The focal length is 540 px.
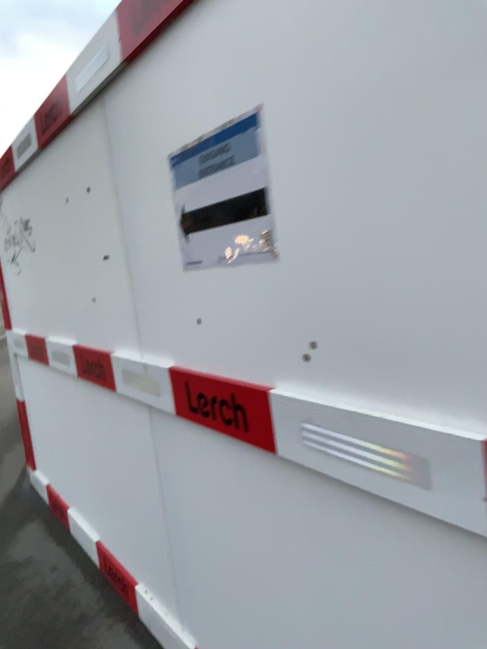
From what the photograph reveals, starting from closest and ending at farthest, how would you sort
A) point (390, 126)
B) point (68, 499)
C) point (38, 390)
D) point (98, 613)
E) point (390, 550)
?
point (390, 126) < point (390, 550) < point (98, 613) < point (68, 499) < point (38, 390)

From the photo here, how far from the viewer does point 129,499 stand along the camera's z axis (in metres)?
2.22

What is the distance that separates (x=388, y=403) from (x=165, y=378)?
2.92 ft

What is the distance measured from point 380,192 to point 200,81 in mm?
592

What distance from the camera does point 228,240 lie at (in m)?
1.24

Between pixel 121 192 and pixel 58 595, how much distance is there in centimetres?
189

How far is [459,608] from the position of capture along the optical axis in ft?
2.80

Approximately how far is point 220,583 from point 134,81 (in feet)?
4.80

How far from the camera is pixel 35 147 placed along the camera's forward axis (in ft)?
8.29

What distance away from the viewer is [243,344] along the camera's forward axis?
1.25 meters

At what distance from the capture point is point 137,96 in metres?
1.51

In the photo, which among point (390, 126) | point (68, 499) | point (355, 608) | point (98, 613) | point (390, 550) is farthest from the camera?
point (68, 499)

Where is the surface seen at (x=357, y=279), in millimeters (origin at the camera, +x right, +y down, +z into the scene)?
(193, -65, 910)

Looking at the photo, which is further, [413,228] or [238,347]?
[238,347]

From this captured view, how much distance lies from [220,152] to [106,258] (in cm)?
87

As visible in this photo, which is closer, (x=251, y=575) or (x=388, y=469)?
(x=388, y=469)

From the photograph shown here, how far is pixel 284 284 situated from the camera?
1.08 meters

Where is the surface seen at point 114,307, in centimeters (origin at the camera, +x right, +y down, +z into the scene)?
(-46, -4, 194)

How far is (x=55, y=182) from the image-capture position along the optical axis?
2316 millimetres

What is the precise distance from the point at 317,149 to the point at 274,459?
67cm

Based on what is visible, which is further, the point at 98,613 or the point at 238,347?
the point at 98,613

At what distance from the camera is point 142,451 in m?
2.02

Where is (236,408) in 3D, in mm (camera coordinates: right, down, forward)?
(-16, 220, 1311)
